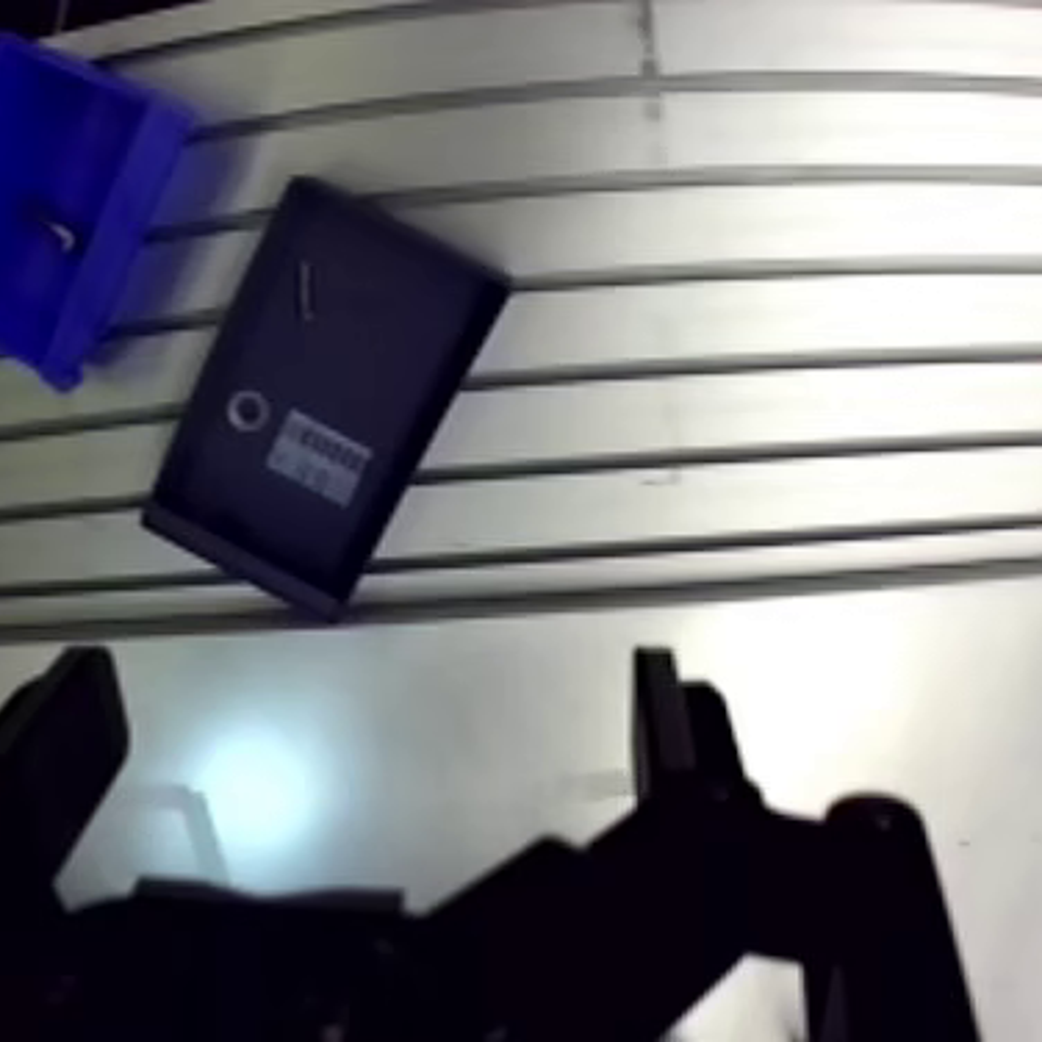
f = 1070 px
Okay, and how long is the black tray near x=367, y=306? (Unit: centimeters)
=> About 20.6 centimeters
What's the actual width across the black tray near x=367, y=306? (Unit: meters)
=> About 0.127 meters
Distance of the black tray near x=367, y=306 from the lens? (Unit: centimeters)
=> About 53.7 centimeters
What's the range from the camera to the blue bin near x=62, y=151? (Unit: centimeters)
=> About 50.7 centimeters
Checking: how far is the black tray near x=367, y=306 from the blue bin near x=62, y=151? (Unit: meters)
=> About 0.198 meters
